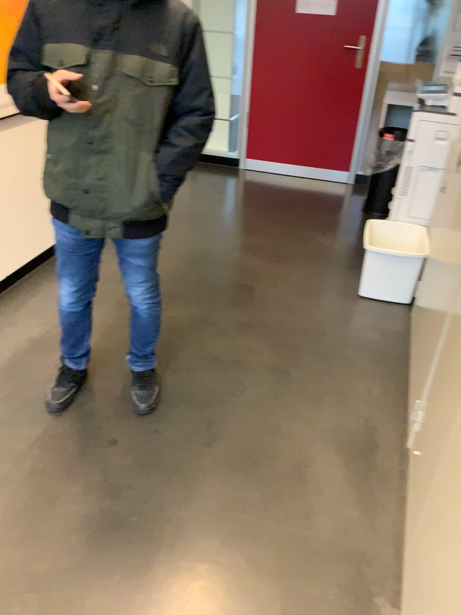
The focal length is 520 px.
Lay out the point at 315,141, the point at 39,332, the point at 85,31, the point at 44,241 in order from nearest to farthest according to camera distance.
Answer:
the point at 85,31
the point at 39,332
the point at 44,241
the point at 315,141

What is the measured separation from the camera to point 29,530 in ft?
5.22

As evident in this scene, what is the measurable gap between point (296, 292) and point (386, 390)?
2.80 ft

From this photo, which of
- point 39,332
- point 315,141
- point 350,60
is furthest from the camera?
point 315,141

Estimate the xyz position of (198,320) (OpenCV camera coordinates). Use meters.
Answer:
(-0.16, 0.06, 2.62)

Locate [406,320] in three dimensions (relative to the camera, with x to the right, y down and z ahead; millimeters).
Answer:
(915, 65, 2707)

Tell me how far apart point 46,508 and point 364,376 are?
1382 millimetres

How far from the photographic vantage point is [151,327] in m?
2.02

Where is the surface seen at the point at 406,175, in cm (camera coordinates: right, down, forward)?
(104, -78, 305)

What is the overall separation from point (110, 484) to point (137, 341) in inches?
21.6

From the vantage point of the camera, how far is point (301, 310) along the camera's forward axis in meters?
2.74

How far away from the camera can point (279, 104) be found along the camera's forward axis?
14.4ft

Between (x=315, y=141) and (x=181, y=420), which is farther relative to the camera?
(x=315, y=141)

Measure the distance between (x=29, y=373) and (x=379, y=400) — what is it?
1.47 meters

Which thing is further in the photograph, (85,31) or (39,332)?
(39,332)

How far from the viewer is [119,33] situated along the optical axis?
1392 mm

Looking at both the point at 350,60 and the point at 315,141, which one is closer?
the point at 350,60

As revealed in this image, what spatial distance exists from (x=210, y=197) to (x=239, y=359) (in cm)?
206

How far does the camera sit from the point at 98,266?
2.80 meters

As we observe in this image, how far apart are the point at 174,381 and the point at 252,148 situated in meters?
3.02

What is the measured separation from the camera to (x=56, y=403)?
6.69 feet

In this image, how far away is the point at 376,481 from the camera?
1.81 m

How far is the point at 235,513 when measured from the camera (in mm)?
1670
